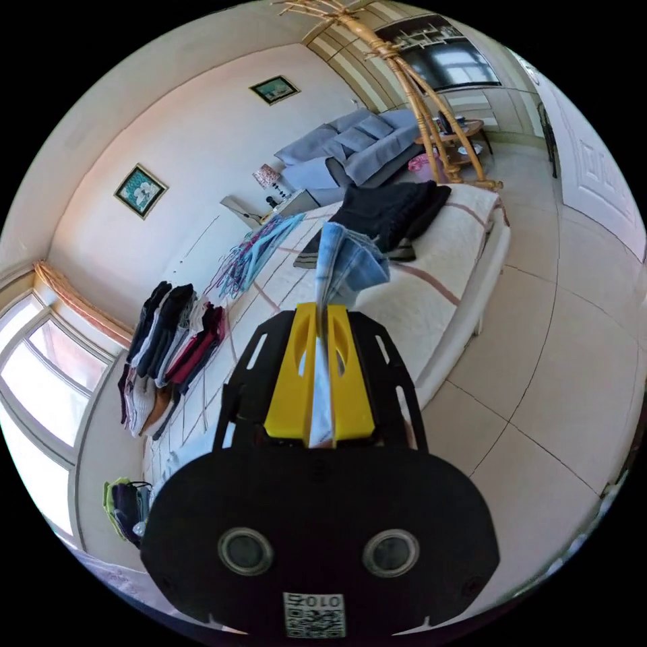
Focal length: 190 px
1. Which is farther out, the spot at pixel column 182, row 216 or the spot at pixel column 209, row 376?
The spot at pixel column 182, row 216
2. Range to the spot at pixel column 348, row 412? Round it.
About 0.07 m
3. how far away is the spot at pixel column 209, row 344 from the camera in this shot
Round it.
About 0.64 m
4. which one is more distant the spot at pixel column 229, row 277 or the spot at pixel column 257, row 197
The spot at pixel column 257, row 197
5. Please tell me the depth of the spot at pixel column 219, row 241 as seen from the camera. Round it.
About 1.90 m
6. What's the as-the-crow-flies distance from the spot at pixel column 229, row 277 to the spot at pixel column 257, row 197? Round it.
About 1.67 m
